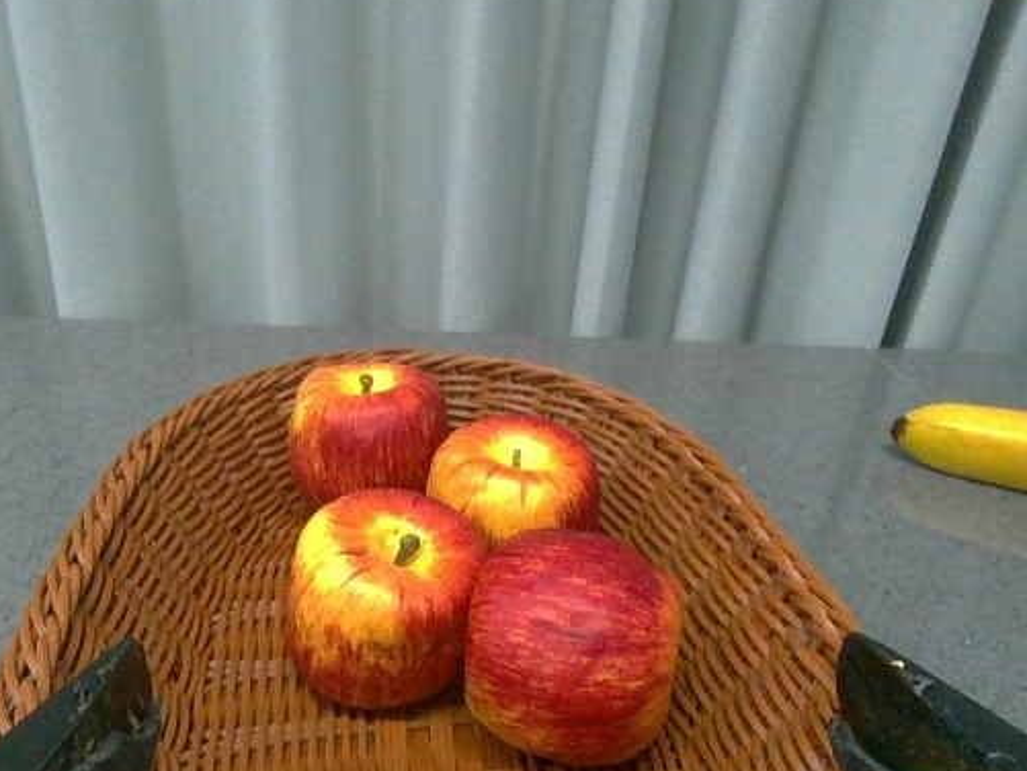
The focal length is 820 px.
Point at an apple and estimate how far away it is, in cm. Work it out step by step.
Position in the image: (577, 618)
Edges: (553, 759), (589, 534)
Span in pixels = √((589 - 553)² + (759 - 534)²) = 228 px
Physical span ≈ 6.7 cm
Distance = focal length · physical span / span in pixels = 820 · 6.7 / 228 = 24.1 cm
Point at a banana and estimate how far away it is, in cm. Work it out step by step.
Position in the image: (1009, 448)
Edges: (973, 478), (987, 407)
Span in pixels = √((987 - 973)² + (478 - 407)²) = 72 px
Physical span ≈ 3.9 cm
Distance = focal length · physical span / span in pixels = 820 · 3.9 / 72 = 44.4 cm
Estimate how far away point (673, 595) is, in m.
0.24
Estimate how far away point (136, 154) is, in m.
0.59
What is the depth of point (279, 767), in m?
0.25
